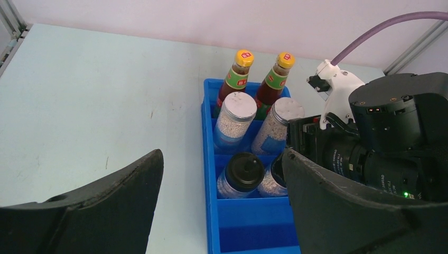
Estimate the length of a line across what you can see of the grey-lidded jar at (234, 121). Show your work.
Actual span ≈ 5.5 cm
Edges: (218, 116), (248, 127)
Span in pixels = √((248 − 218)² + (127 − 116)²) = 32 px
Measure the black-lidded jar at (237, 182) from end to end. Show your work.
Actual span ≈ 9.0 cm
Edges: (227, 198), (255, 155)
Span in pixels = √((255 − 227)² + (198 − 155)²) = 51 px
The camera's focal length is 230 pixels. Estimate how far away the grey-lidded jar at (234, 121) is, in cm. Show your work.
Distance from the camera = focal length × actual span ÷ span in pixels = 230 × 5.5 ÷ 32 = 39.5 cm
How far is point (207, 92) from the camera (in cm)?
47.2
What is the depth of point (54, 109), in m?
0.47
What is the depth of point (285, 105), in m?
0.41
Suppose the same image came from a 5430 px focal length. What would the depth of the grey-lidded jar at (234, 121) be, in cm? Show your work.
Distance from the camera = focal length × actual span ÷ span in pixels = 5430 × 5.5 ÷ 32 = 933.3 cm
